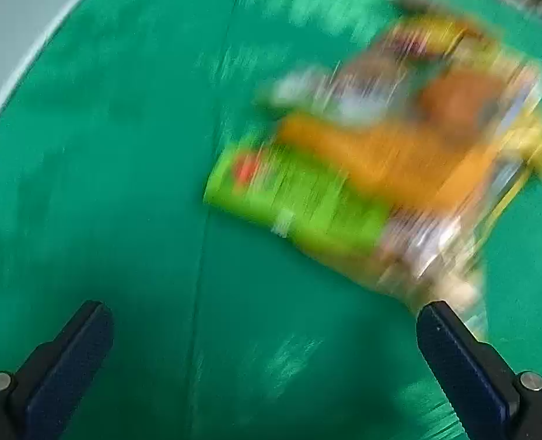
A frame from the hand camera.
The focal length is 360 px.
Is it the case that the point at (x=271, y=132) lies farther from the camera than the point at (x=22, y=285)?
a) Yes
b) No
a
In this picture, how far from the camera is the point at (x=142, y=330)?
a) 210 mm
b) 128 mm
c) 78 mm
d) 47 mm
b
Which is nearer to us in this shot, the point at (x=348, y=80) or the point at (x=3, y=252)?
a) the point at (x=3, y=252)
b) the point at (x=348, y=80)
a
Looking at this photo, what's the depth of the point at (x=35, y=331)?
a) 40 mm
b) 118 mm
c) 68 mm
d) 205 mm
b
What's the distance to the point at (x=175, y=408) from the camera position?
a) 61 mm
b) 114 mm
c) 32 mm
b
how far is it the point at (x=175, y=408) to the point at (x=142, y=330)
a) 18 mm
b) 33 mm
c) 5 mm
d) 10 mm
b
Measure how far the point at (x=348, y=80) and the point at (x=22, y=285) are from each other.
a) 51 mm
b) 80 mm
c) 195 mm
d) 125 mm
c
